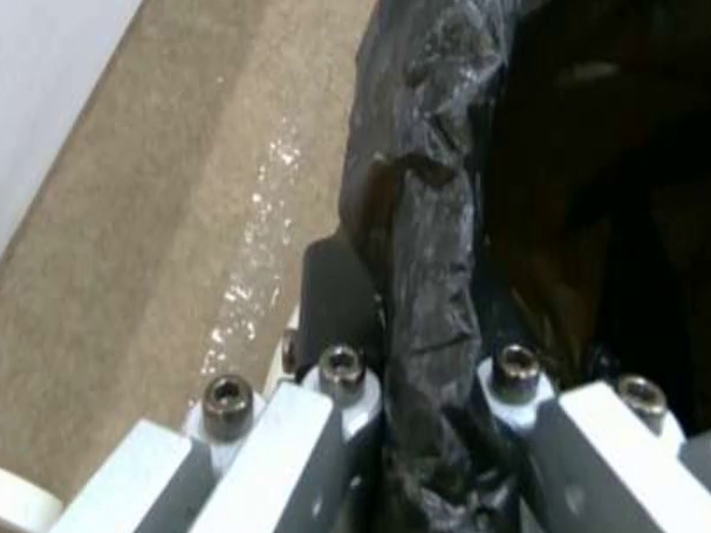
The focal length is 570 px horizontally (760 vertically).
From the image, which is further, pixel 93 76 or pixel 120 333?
pixel 93 76

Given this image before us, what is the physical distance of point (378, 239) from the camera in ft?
0.372

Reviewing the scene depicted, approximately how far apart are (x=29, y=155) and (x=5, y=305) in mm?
110

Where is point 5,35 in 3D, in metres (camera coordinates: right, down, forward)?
(-0.300, -0.148, 0.473)

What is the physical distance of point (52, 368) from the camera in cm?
51.8

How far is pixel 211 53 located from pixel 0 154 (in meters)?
0.261

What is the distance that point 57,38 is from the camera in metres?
0.543

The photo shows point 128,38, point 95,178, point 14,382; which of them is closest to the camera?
point 14,382

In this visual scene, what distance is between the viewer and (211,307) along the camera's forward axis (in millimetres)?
558

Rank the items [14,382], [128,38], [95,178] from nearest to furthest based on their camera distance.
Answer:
[14,382] → [95,178] → [128,38]

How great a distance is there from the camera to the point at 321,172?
63.3 cm

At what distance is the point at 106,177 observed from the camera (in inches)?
23.65

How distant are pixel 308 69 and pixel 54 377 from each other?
37.8 centimetres

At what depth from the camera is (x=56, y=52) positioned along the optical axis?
545mm

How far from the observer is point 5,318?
0.531m

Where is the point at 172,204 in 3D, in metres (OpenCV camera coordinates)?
(-0.192, -0.049, 0.597)

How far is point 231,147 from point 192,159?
0.044m

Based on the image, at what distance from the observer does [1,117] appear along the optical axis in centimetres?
49.3

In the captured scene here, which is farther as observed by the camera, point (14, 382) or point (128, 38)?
point (128, 38)

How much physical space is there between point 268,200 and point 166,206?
10.7cm

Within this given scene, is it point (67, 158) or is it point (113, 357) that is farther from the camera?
point (67, 158)

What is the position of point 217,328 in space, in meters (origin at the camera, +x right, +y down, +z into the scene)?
(-0.132, 0.044, 0.550)

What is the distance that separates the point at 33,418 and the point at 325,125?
0.370 meters
